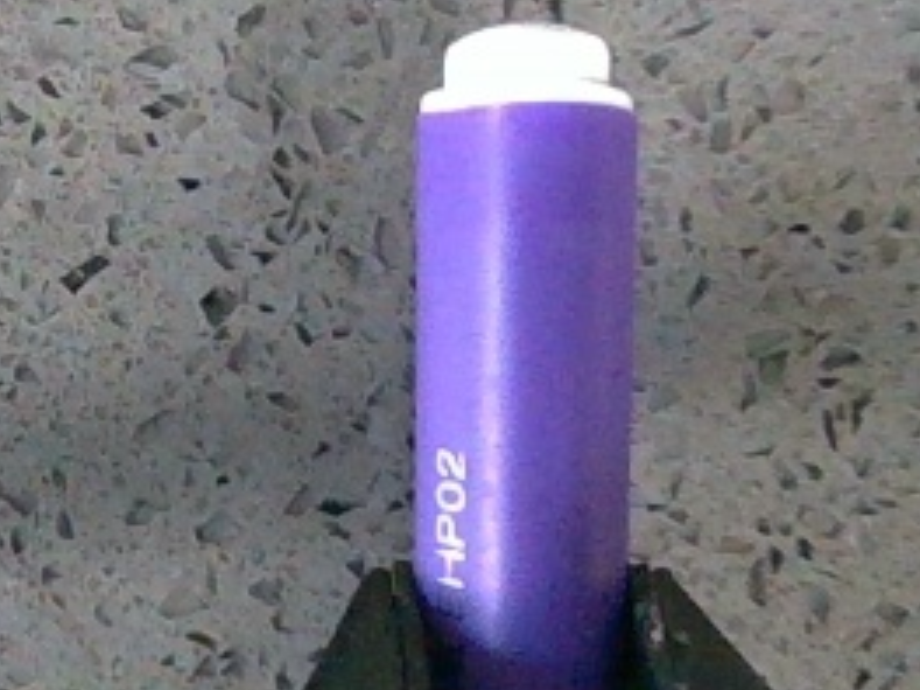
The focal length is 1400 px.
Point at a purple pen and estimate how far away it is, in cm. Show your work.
Pixel: (522, 127)
Endpoints: (421, 587), (624, 589)
Size in pixels = √((624 - 421)² + (589 - 587)²) = 203 px
Real size ≈ 1.3 cm
Distance from the camera = focal length · real size / size in pixels = 1400 · 1.3 / 203 = 9.0 cm
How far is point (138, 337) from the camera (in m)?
0.11
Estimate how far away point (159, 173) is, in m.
0.11
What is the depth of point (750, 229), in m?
0.12
